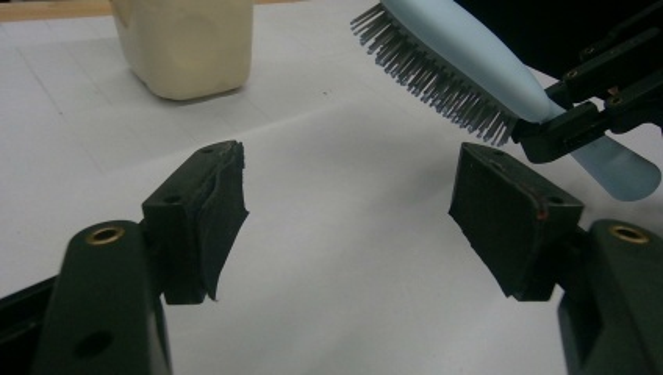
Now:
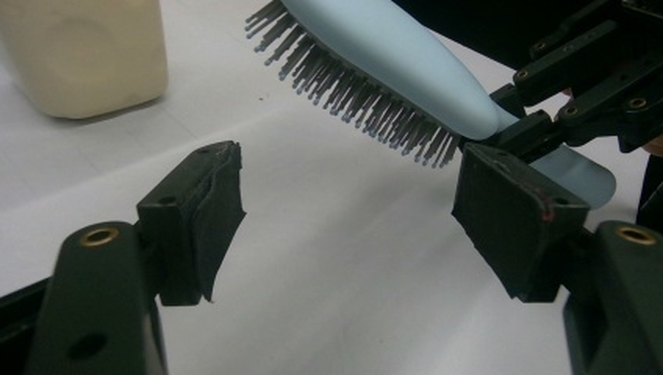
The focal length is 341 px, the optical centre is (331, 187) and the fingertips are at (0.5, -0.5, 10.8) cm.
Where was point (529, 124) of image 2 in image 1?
[577, 113]
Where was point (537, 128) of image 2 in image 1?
[584, 117]
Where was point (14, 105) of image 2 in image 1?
[132, 87]
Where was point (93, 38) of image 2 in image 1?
[203, 31]
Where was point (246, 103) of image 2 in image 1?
[312, 96]
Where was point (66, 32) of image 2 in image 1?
[186, 25]
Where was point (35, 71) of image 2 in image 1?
[158, 57]
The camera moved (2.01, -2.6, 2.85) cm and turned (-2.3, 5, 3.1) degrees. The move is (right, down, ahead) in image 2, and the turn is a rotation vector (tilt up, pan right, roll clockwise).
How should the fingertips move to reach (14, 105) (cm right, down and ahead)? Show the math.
Match in image 1: (132, 87)
Lens distortion: small
With the camera's turn undone = (132, 87) rotated by (2.3, -5, -3.1) degrees = (81, 78)
Disparity in x = 81 - 14 = 67 px
Pixels from centre = 81 - 331 = -250 px
Depth = (focal length * move right - pixels from centre * move ahead) / disparity = (341 * 2.01 - (-250) * 2.85) / 67 = (685.41 - (-712.5)) / 67 = 1397.91 / 67 = 20.9 cm
Right of the camera ~ -19.6 cm
Down from the camera ~ -5.1 cm
Offset = (right, down, depth) - fingertips = (-19.6, -5.1, 20.9) - (0.5, -0.5, 10.8) = (-20.1, -4.6, 10.1) cm
If I closed now, would that point be between the fingertips? no
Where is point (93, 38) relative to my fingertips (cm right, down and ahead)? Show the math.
Match in image 1: (203, 31)
Lens distortion: small
With the camera's turn undone = (203, 31) rotated by (2.3, -5, -3.1) degrees = (156, 16)
Disparity in x = 156 - 93 = 63 px
Pixels from centre = 156 - 331 = -175 px
Depth = (focal length * move right - pixels from centre * move ahead) / disparity = (341 * 2.01 - (-175) * 2.85) / 63 = (685.41 - (-498.75)) / 63 = 1184.16 / 63 = 18.8 cm
Right of the camera ~ -13.4 cm
Down from the camera ~ -8.3 cm
Offset = (right, down, depth) - fingertips = (-13.4, -8.3, 18.8) - (0.5, -0.5, 10.8) = (-13.9, -7.8, 8.0) cm
If I closed now, would that point be between the fingertips? no
